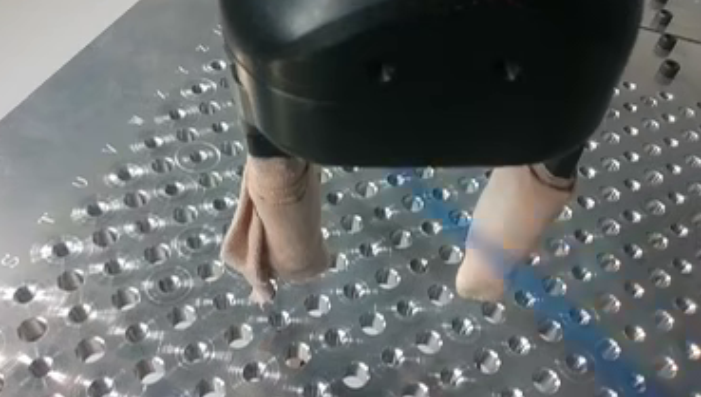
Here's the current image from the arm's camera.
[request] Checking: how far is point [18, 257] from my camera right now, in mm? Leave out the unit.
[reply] 198
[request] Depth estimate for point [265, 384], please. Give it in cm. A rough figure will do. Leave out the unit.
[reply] 18
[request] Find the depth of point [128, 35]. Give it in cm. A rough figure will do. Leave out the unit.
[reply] 29
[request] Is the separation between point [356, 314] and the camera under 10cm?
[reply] no
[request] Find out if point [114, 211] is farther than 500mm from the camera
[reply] no
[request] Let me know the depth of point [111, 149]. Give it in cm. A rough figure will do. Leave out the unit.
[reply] 24
